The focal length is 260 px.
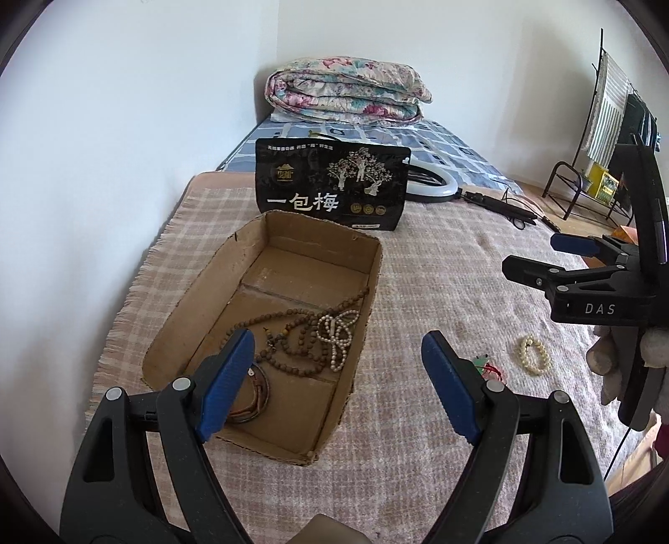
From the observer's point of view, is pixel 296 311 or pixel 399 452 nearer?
pixel 399 452

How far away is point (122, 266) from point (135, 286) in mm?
41

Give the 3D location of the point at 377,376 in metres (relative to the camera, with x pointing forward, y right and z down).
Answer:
(0.250, 0.044, 0.118)

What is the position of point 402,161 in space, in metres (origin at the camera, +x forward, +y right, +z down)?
(0.361, 0.102, -0.156)

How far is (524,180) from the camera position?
1699 mm

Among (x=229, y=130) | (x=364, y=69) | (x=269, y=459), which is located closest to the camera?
(x=269, y=459)

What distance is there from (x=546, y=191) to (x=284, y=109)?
2.035m

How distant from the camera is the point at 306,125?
97.3 centimetres

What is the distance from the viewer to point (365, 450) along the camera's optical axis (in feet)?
0.634

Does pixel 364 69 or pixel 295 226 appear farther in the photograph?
pixel 364 69

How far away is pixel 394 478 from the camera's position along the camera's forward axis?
171mm

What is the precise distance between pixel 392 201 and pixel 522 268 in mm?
272

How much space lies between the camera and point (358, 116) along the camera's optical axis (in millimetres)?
1021

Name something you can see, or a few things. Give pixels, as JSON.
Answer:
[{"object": "cardboard box", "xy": [368, 293]}, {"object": "white bead string", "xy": [337, 335]}]

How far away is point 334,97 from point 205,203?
819 millimetres

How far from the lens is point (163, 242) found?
0.358 metres

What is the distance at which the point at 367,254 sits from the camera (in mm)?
326

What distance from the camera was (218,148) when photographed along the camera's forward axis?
25.24 inches
